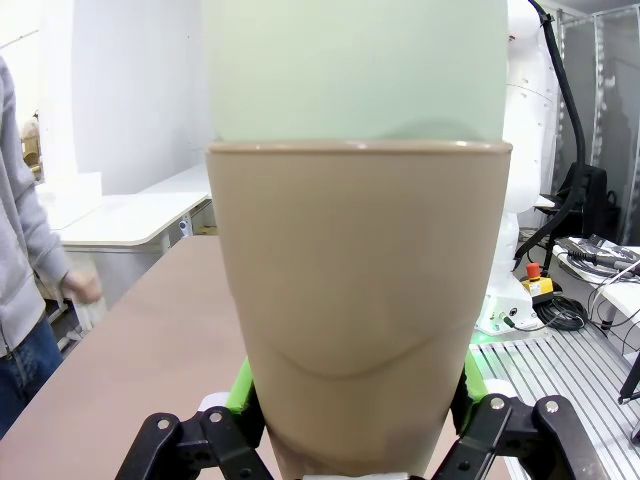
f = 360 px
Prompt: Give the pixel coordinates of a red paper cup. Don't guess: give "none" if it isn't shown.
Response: none

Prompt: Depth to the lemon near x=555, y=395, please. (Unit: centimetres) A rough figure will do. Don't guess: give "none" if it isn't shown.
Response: none

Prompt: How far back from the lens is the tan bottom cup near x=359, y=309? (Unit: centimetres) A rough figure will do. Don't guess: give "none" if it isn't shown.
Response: Its depth is about 7cm.

